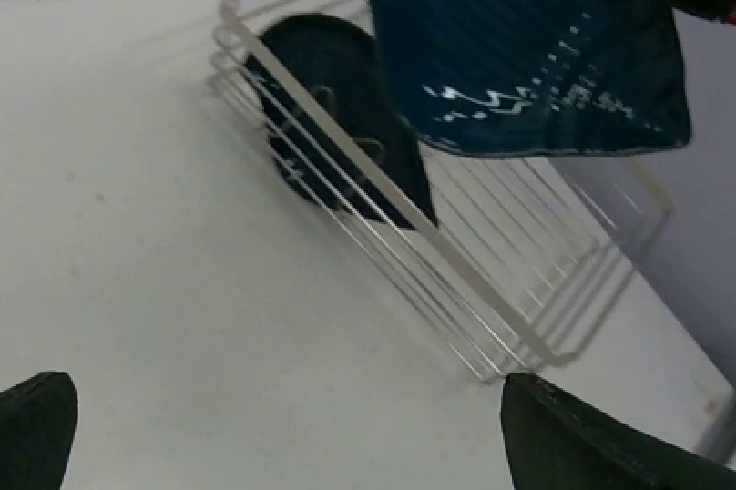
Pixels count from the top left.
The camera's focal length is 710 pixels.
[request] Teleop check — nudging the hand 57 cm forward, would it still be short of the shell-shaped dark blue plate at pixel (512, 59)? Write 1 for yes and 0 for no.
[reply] 0
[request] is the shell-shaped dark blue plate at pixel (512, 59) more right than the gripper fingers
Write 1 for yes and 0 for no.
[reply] 1
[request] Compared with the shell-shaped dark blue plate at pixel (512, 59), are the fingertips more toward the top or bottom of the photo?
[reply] bottom
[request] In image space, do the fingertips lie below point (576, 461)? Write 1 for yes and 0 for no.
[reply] 0
